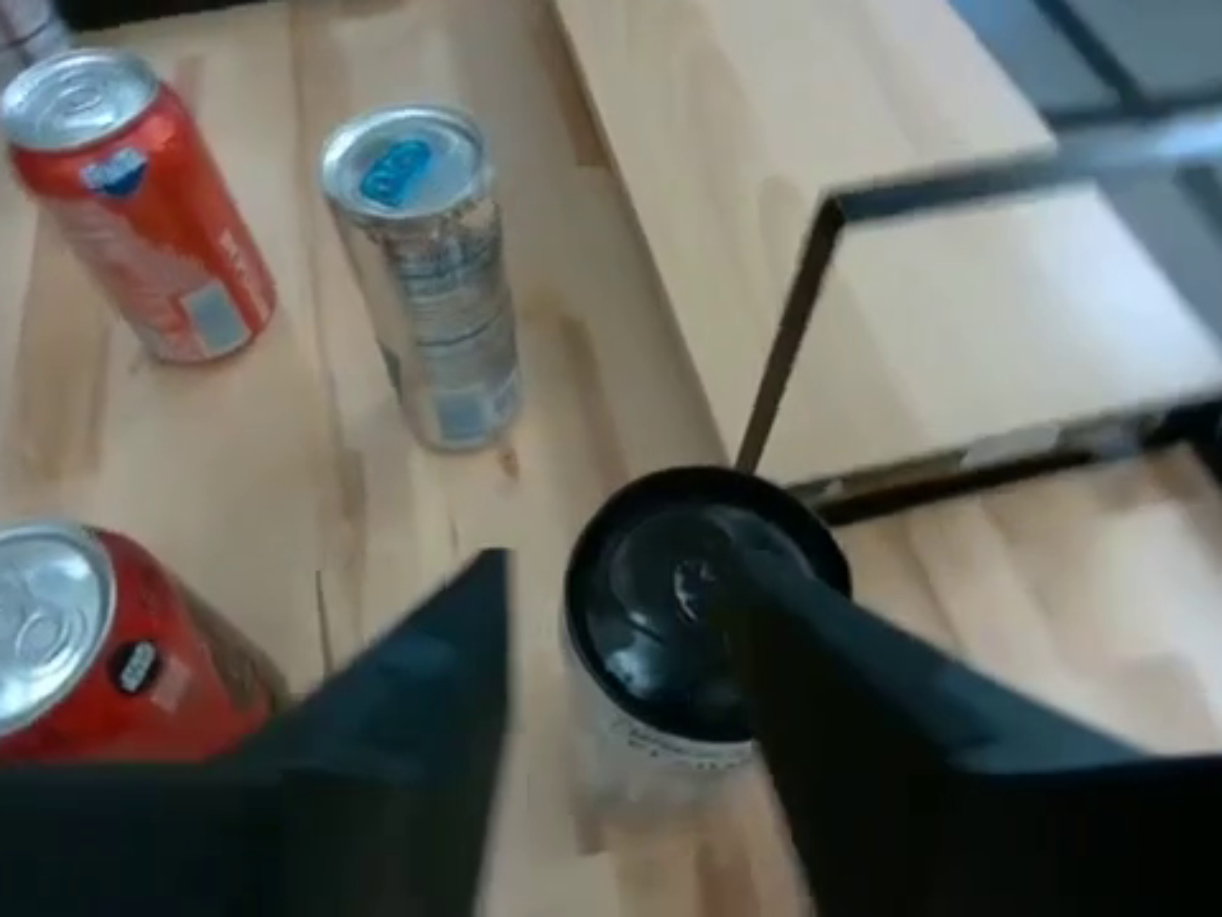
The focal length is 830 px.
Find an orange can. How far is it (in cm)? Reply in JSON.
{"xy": [113, 156], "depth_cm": 28.2}
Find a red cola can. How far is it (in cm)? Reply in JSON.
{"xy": [62, 658], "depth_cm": 18.7}
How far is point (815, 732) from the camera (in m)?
0.08
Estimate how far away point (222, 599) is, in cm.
32.2
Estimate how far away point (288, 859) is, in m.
0.04
